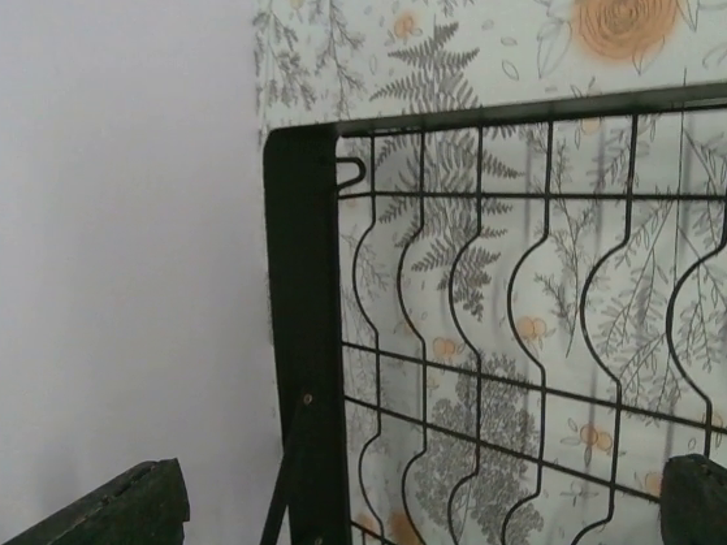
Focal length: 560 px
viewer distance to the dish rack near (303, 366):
13.2 in.
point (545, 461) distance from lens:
11.4 in.
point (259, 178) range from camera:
16.8 in.
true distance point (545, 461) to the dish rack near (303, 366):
5.8 in.
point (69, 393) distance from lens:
13.7 in.
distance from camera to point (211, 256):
16.0 in.
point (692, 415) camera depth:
9.2 in.
